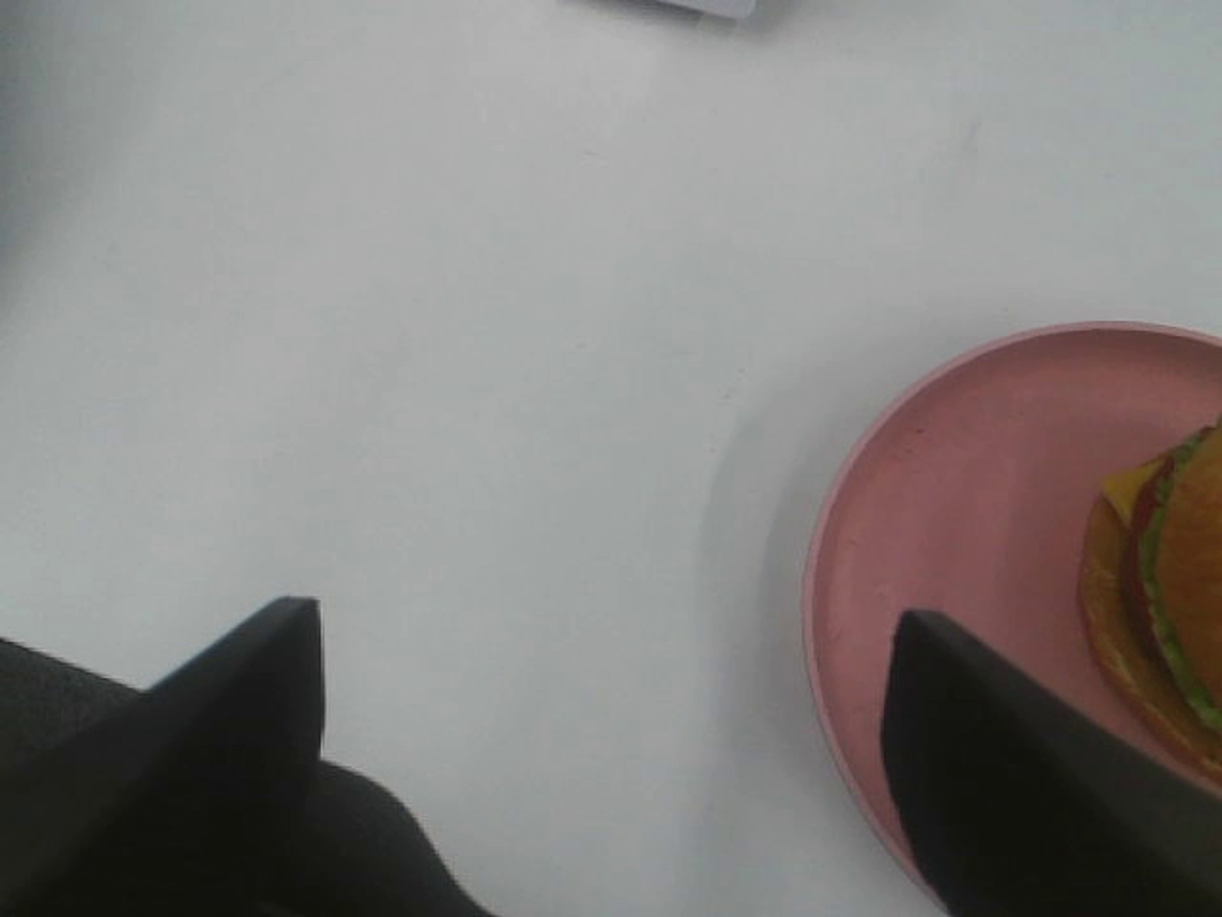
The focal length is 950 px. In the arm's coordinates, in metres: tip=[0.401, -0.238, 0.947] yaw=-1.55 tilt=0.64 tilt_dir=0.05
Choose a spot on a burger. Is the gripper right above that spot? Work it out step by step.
Burger: at (1165, 595)
Where the gripper would land: (626, 716)
Offset right in the picture ≈ 0.138 m
Offset up in the picture ≈ 0.031 m
Picture right, in the arm's axes = (cos(yaw), sin(yaw)) = (cos(-1.55), sin(-1.55)) = (0.021, -1.000)
Picture up, in the arm's axes = (-sin(yaw), cos(yaw)) = (1.000, 0.021)
Move = offset right * picture right + offset up * picture up = 0.138 * (0.021, -1.000) + 0.031 * (1.000, 0.021) = (0.034, -0.137) m
New position = tip + move = (0.401, -0.238) + (0.034, -0.137) = (0.435, -0.375) m
Length of the move = sqrt(0.034^2 + (-0.137)^2) = 0.141 m
Lined up (within 0.02 m)? 0.141 >= 0.02, so no
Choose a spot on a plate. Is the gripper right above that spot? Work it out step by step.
Plate: at (955, 516)
Where the gripper would land: (626, 716)
Offset right in the picture ≈ 0.105 m
Offset up in the picture ≈ 0.061 m
Picture right, in the arm's axes = (cos(yaw), sin(yaw)) = (cos(-1.55), sin(-1.55)) = (0.021, -1.000)
Picture up, in the arm's axes = (-sin(yaw), cos(yaw)) = (1.000, 0.021)
Move = offset right * picture right + offset up * picture up = 0.105 * (0.021, -1.000) + 0.061 * (1.000, 0.021) = (0.063, -0.104) m
New position = tip + move = (0.401, -0.238) + (0.063, -0.104) = (0.464, -0.342) m
Length of the move = sqrt(0.063^2 + (-0.104)^2) = 0.122 m
Lined up (within 0.02 m)? 0.122 >= 0.02, so no
